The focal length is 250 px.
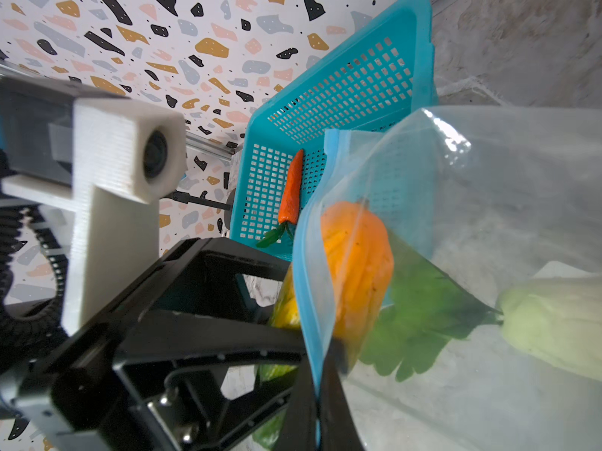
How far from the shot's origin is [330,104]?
36.9 cm

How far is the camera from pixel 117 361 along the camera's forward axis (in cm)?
8.5

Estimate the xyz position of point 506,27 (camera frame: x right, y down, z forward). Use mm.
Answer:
(211, -190, 243)

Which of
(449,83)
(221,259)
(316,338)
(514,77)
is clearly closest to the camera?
(316,338)

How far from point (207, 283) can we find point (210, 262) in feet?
0.04

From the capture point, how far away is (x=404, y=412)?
266 mm

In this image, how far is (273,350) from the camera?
0.303ft

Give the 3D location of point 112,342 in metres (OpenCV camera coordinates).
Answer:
(-0.070, 0.041, 0.099)

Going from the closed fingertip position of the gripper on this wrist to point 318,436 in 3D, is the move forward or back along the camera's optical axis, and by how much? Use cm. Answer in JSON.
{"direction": "back", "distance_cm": 3.0}

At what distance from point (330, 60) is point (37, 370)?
13.38 inches

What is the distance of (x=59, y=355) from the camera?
91mm

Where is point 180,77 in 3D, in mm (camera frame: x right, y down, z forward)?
(-260, -301, 564)

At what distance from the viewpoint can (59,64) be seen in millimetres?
568

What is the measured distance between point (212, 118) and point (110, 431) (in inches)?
28.06

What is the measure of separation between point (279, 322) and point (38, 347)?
109 mm

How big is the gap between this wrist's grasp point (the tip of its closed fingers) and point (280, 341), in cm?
1.6

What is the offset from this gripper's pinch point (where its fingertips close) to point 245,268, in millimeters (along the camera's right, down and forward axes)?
(-37, -27, 52)

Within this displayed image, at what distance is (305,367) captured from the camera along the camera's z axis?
0.09 metres

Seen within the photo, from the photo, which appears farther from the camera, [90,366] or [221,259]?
[221,259]

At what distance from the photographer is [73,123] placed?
0.266 ft

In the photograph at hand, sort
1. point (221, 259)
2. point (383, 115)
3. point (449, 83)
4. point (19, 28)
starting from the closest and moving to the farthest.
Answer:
point (221, 259)
point (449, 83)
point (383, 115)
point (19, 28)

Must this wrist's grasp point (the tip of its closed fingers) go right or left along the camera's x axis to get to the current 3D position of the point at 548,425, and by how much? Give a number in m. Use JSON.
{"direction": "right", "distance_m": 0.181}

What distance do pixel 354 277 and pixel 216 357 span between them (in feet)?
0.18

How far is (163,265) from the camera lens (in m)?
0.14

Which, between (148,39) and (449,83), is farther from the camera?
(148,39)

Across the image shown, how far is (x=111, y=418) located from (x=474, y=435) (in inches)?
10.80

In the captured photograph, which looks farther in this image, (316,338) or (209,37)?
(209,37)
